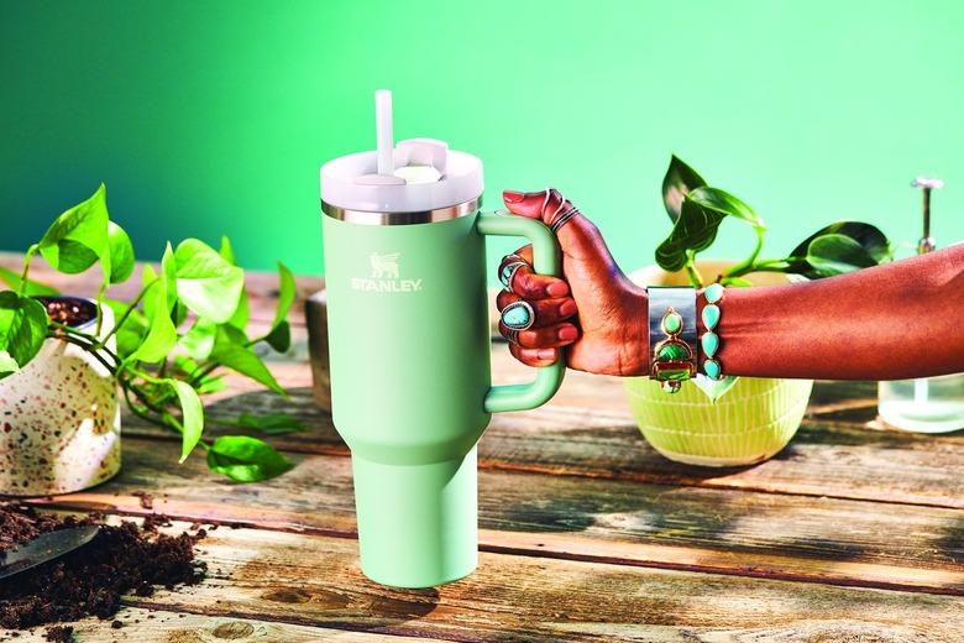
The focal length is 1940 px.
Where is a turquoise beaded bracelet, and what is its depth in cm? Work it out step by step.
Location: (711, 333)
Edge pixels: (711, 378), (712, 283)
Apparent size = sqrt((712 - 711)^2 + (378 - 283)^2) = 95 px
Real size: about 6.3 cm
Depth = focal length * real size / apparent size = 1940 * 6.3 / 95 = 128.7 cm
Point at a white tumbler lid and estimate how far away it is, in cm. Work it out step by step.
Location: (401, 173)
Edge pixels: (321, 172), (481, 173)
Apparent size = sqrt((481 - 321)^2 + (173 - 172)^2) = 160 px
Real size: about 9.7 cm
Depth = focal length * real size / apparent size = 1940 * 9.7 / 160 = 117.6 cm
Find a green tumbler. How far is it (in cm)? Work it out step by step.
Location: (418, 351)
Edge pixels: (414, 140), (422, 585)
Apparent size = sqrt((422 - 414)^2 + (585 - 140)^2) = 445 px
Real size: about 27.5 cm
Depth = focal length * real size / apparent size = 1940 * 27.5 / 445 = 119.9 cm
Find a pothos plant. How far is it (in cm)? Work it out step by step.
Location: (721, 205)
Edge pixels: (674, 228), (889, 260)
Apparent size = sqrt((889 - 674)^2 + (260 - 228)^2) = 217 px
Real size: about 15.9 cm
Depth = focal length * real size / apparent size = 1940 * 15.9 / 217 = 142.1 cm
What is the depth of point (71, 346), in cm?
141.0
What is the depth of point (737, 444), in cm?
144.0
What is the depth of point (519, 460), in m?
1.49
